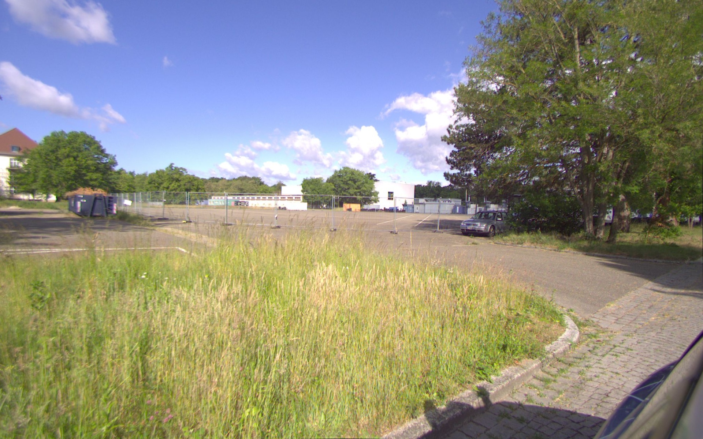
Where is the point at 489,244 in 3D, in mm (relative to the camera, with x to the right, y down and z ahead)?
(6109, 1224, 15586)

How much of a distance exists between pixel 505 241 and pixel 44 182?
76.9 meters

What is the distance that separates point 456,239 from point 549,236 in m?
3.88

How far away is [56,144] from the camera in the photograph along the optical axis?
61.6 metres

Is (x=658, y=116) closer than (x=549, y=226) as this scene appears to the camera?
Yes

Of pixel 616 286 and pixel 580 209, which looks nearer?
pixel 616 286

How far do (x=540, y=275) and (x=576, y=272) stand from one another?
124 centimetres

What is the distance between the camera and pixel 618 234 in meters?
19.4

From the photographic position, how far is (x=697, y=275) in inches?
378

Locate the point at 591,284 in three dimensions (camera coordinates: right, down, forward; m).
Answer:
(5.19, 1.40, 7.70)

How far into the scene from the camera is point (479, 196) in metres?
25.1

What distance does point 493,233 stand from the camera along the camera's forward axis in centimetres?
1974

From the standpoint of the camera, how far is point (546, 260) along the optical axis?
35.6ft

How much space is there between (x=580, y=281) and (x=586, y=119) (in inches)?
350

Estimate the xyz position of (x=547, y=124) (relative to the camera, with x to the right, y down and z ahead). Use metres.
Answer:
(8.13, -3.53, 14.74)

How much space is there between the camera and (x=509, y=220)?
1848 centimetres

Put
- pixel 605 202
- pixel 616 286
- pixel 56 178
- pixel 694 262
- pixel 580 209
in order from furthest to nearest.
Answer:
pixel 56 178 → pixel 580 209 → pixel 605 202 → pixel 694 262 → pixel 616 286

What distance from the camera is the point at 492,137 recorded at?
24.6m

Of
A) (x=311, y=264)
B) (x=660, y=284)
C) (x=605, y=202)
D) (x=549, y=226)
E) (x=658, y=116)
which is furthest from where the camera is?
(x=549, y=226)

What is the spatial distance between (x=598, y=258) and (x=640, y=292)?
18.5ft

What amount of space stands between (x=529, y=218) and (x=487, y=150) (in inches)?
245

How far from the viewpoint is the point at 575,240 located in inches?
610

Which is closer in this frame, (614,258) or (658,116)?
(658,116)
